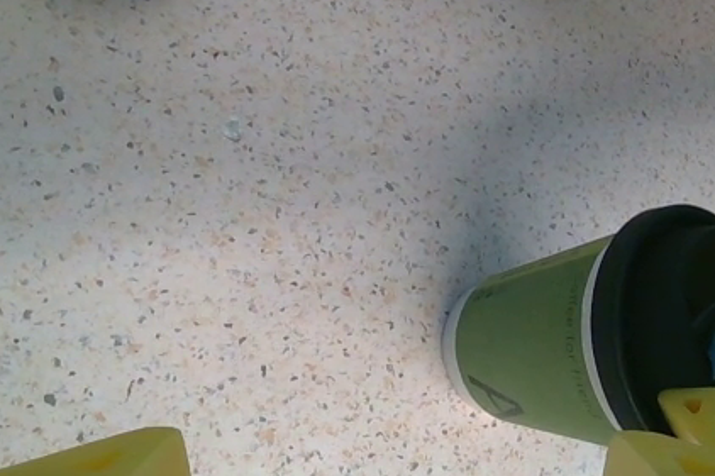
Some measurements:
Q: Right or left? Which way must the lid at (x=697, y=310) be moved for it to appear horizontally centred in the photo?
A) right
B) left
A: B
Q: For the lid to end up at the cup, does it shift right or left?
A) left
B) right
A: A
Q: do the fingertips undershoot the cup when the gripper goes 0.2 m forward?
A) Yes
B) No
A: B
